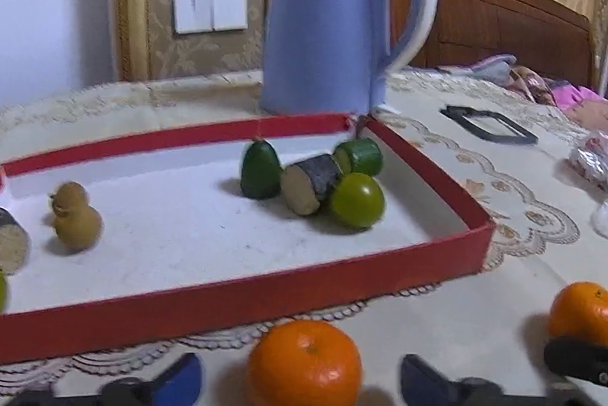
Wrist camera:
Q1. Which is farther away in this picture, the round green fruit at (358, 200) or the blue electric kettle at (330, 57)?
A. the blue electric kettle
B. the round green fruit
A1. A

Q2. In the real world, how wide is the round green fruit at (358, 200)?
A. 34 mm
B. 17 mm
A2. A

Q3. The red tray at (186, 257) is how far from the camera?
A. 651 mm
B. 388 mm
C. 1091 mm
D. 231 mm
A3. D

